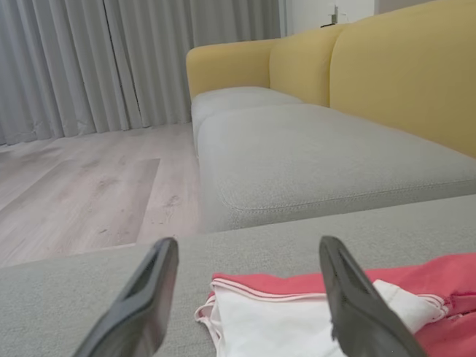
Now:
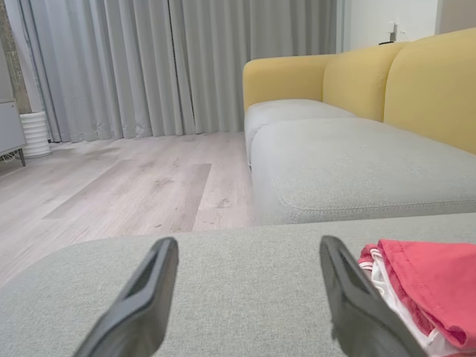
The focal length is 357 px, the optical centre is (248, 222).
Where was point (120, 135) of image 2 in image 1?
[61, 133]
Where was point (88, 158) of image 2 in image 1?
[25, 161]
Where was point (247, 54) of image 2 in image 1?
[190, 41]
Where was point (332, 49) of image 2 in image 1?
[276, 33]
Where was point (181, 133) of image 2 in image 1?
[127, 128]
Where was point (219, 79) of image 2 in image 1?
[162, 69]
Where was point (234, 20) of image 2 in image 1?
[173, 6]
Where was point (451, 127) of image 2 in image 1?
[395, 109]
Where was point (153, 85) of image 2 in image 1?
[92, 79]
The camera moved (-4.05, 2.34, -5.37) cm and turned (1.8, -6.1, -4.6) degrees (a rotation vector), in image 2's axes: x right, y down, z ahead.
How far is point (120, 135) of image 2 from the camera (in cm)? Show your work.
In image 1: (61, 133)
Lens distortion: small
With the camera's turn undone = (61, 133) rotated by (-1.8, 6.1, 4.6) degrees = (115, 136)
Disparity in x = 115 - 120 = -5 px, too small to triangulate
Depth ~ 368.7 cm
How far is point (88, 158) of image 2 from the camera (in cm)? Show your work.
In image 1: (25, 161)
Lens distortion: small
With the camera's turn undone = (25, 161) rotated by (-1.8, 6.1, 4.6) degrees = (80, 160)
Disparity in x = 80 - 88 = -8 px, too small to triangulate
Depth ~ 283.9 cm
